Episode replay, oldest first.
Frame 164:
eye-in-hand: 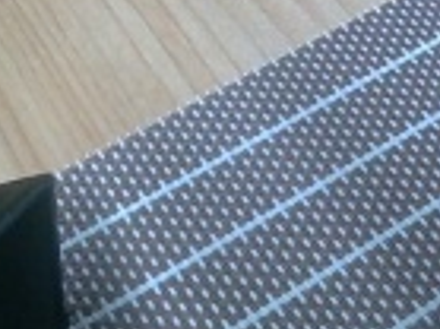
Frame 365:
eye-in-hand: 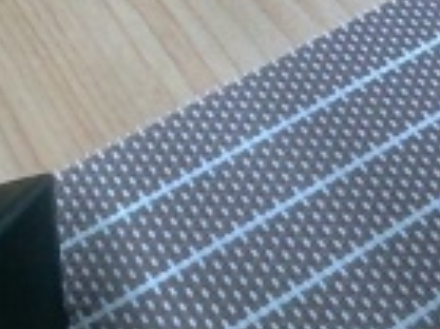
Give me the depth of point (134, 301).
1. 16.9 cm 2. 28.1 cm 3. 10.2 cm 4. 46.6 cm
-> 3. 10.2 cm
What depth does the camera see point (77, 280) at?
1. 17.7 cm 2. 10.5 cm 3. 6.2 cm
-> 2. 10.5 cm
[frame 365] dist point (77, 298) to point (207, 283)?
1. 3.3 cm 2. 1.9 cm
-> 2. 1.9 cm
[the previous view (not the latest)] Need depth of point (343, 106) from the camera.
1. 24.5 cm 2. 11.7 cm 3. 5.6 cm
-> 2. 11.7 cm
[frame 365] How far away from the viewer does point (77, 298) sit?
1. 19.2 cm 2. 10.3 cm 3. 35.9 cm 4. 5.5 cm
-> 2. 10.3 cm
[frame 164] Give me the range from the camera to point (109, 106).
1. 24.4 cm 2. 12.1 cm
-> 2. 12.1 cm
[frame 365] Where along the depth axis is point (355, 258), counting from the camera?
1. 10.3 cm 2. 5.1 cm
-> 1. 10.3 cm
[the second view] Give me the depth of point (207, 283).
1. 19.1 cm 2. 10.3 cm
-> 2. 10.3 cm
